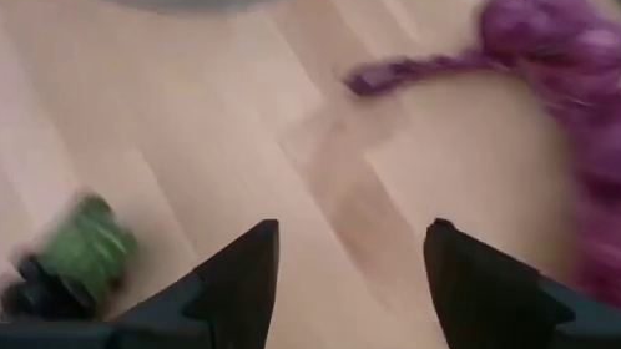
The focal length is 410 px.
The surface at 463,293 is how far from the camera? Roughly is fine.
0.08 metres
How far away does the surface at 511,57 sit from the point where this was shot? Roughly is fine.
0.28 metres
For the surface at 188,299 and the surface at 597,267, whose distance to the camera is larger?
the surface at 597,267
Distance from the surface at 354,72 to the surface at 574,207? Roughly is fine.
0.19 metres
